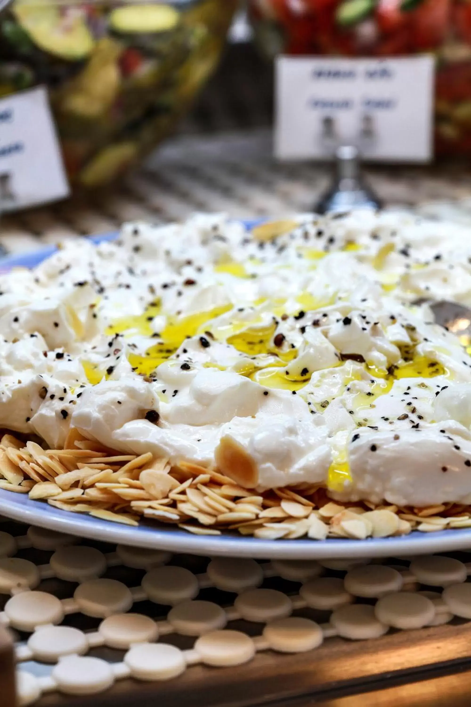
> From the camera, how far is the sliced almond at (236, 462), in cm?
45.8
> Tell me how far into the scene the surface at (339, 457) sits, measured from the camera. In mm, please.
466
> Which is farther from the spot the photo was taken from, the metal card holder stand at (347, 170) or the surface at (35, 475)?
metal card holder stand at (347, 170)
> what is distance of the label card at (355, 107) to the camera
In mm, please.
717
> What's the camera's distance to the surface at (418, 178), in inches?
31.4
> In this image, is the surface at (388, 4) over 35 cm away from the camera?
Yes
